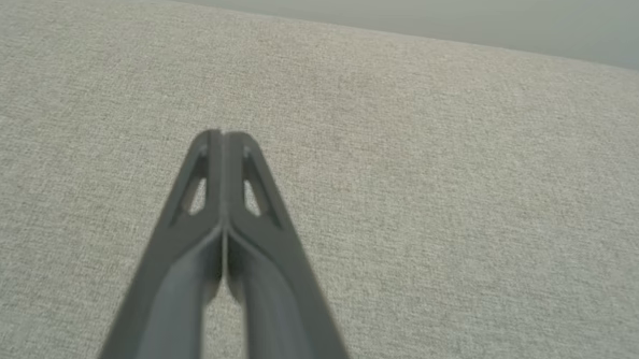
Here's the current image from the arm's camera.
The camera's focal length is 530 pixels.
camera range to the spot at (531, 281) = 0.284 m
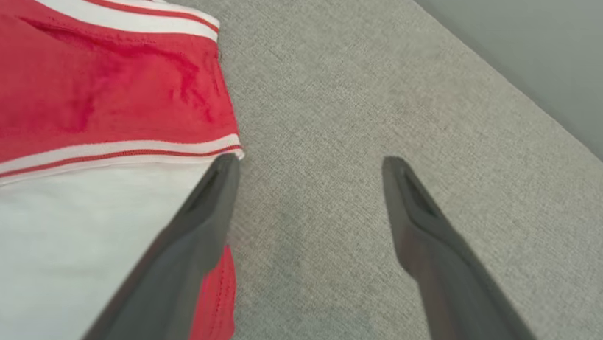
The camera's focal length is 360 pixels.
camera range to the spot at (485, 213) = 0.236 m
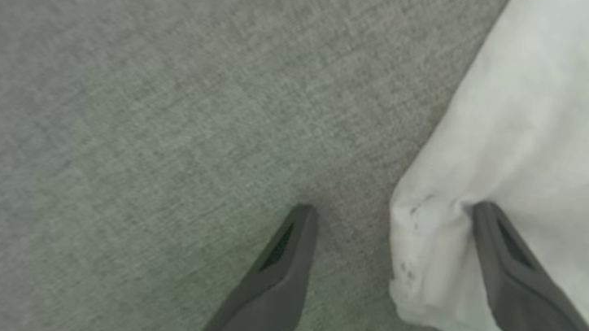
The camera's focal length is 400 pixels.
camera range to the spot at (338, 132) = 0.084 m
